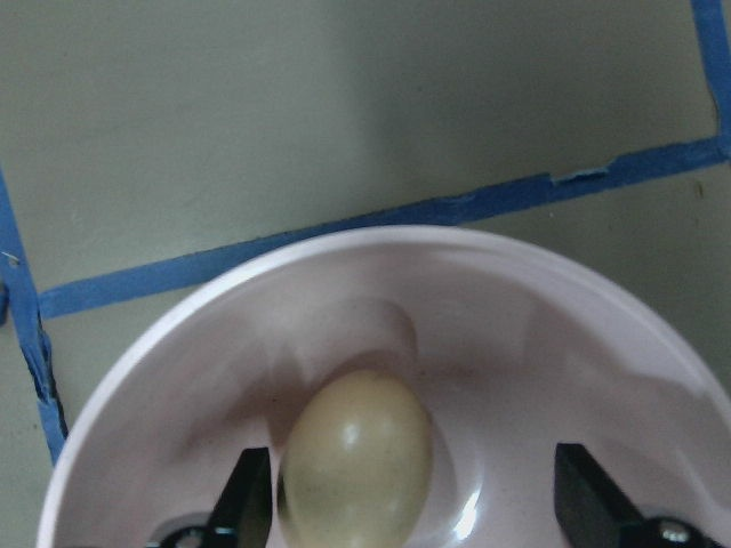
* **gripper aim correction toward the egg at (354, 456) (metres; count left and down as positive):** [+0.016, -0.012]
